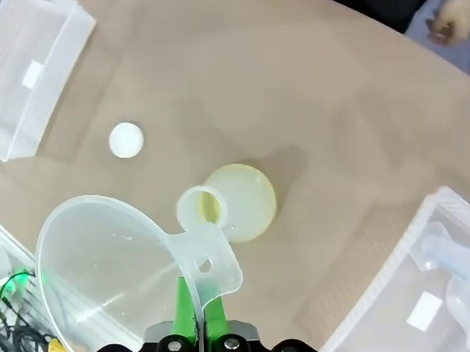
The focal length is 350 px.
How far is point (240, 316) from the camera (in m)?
0.49
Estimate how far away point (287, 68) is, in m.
0.44
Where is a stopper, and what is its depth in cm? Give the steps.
Position in the image: (127, 140)
Opposite edges: (126, 122), (126, 158)
Size in pixels = 158 - 122 = 36 px
Physical size ≈ 5.6 cm
Distance from the camera = focal length * physical size / size in pixels = 350 * 5.6 / 36 = 54.4 cm
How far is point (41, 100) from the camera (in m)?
0.54
